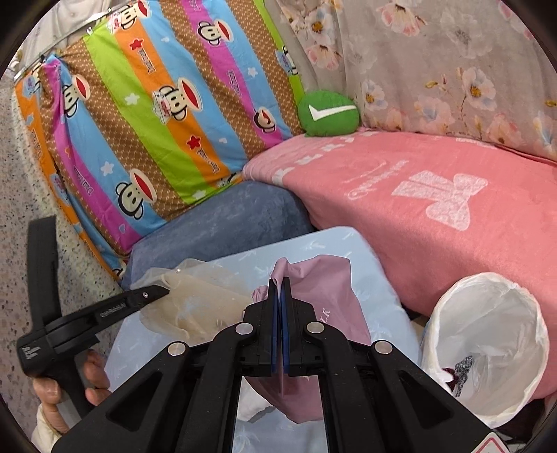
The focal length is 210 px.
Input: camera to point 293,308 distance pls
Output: Maybe 94 millimetres.
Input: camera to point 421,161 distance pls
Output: Maybe 551 millimetres.
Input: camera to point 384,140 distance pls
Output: Maybe 797 millimetres.
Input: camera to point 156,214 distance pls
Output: Maybe 880 millimetres.
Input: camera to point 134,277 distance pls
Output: Maybe 644 millimetres.
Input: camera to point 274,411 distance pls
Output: Maybe 217 millimetres.
